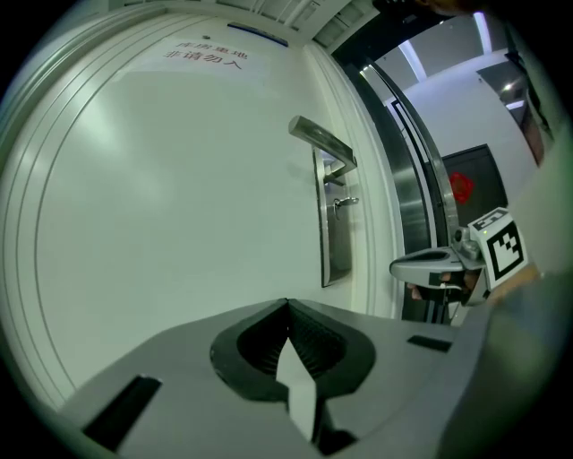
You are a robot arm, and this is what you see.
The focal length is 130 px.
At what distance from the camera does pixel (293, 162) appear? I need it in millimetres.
210mm
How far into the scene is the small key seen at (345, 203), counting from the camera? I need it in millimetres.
220mm
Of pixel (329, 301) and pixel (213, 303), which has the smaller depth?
pixel (213, 303)
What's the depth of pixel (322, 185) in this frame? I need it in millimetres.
224mm
